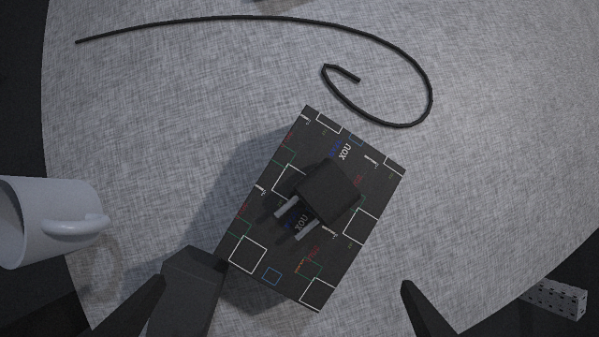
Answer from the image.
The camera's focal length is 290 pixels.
Lining up with the mug — what's the left/right and up/down move for the gripper? Report lengths in inches. No need to be exact.
Answer: 7 inches to the left, then 0 inches up
Does reaching the box at pixel <188, 294> mean moving the hand left or right?
Answer: left
What's the approach-axis offset to the point at <170, 69> from the fingertips? Report lengths in inches. No need to be exact.
Answer: 6 inches
Tell me how far into the scene the box at pixel <323, 246> sits, measured from the camera. Report lengths in inches. No need to be exact.
Answer: 7 inches
